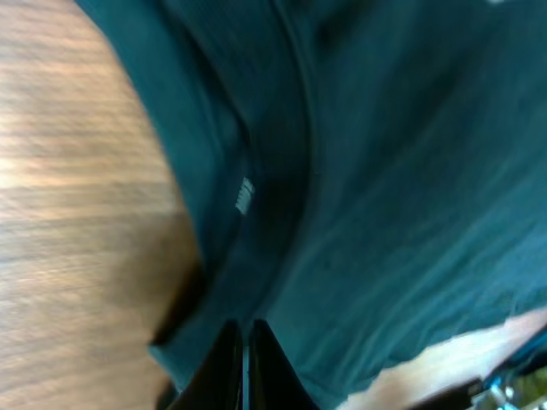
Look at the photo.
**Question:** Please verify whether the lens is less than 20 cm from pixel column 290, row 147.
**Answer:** Yes

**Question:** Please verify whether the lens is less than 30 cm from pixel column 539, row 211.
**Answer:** Yes

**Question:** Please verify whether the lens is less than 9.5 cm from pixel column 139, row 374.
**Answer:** No

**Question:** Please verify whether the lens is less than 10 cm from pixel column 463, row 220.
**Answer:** No

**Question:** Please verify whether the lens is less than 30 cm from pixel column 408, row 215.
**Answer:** Yes

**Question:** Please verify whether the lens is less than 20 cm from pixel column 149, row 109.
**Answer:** Yes

